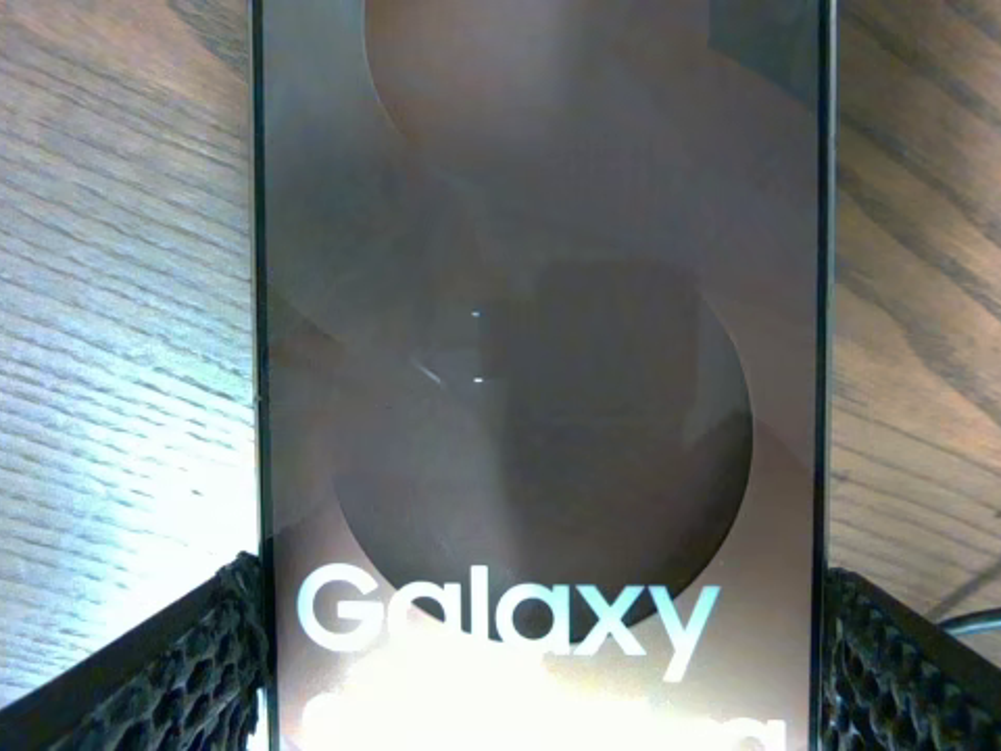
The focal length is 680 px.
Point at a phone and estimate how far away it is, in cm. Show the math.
Pixel: (543, 163)
Endpoints: (259, 375), (826, 375)
Apparent span = 826 - 259 = 567 px
Real span ≈ 7.4 cm
Distance = focal length × real span / apparent span = 680 × 7.4 / 567 = 8.9 cm
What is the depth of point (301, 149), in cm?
8.4
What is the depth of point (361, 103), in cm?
8.3
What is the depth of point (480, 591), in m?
0.09
